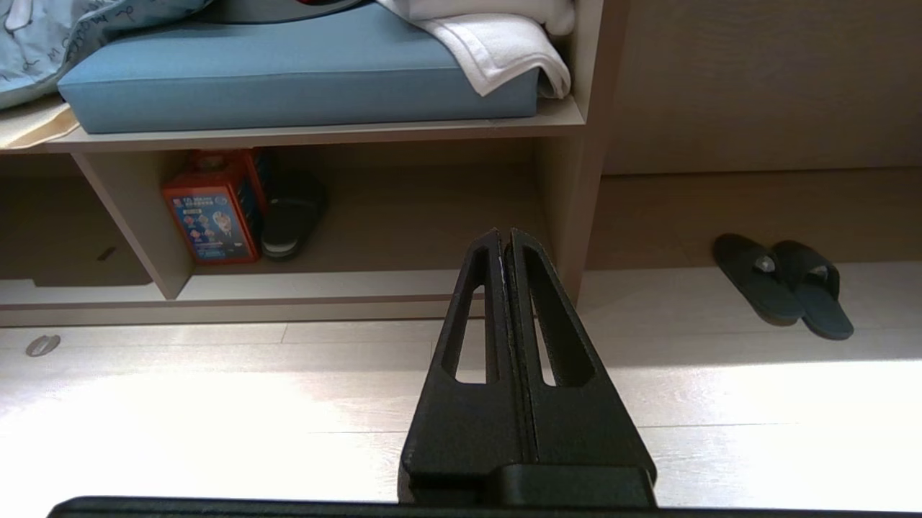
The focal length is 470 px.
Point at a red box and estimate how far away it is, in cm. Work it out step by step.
Position in the image: (209, 196)
Endpoints: (199, 169), (234, 262)
Size in pixels = √((234 − 199)² + (262 − 169)²) = 99 px
True size ≈ 20.5 cm
Distance from the camera = focal length × true size / size in pixels = 470 × 20.5 / 99 = 97.3 cm
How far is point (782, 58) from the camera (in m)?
1.122
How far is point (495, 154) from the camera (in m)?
1.275
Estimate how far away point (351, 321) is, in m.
0.988
